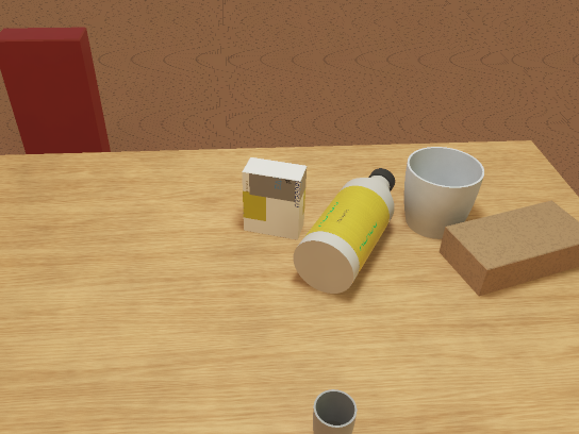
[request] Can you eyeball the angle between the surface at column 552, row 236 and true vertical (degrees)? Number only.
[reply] 90
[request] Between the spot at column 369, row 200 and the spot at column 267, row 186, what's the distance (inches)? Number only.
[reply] 4.1
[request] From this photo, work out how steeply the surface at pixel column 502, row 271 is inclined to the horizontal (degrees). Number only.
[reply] 89
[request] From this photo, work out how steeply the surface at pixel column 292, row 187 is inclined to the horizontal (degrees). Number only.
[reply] 90
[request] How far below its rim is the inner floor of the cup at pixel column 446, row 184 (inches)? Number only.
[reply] 2.8
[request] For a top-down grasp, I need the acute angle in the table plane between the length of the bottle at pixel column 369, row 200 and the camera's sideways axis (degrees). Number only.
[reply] 63
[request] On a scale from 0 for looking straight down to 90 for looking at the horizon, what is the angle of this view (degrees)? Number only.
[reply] 52
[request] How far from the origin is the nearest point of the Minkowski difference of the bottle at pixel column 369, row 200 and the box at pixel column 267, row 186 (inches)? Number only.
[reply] 0.9
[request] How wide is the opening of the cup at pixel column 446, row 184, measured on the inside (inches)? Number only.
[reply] 3.0
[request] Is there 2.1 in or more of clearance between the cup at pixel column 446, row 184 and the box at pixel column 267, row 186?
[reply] yep
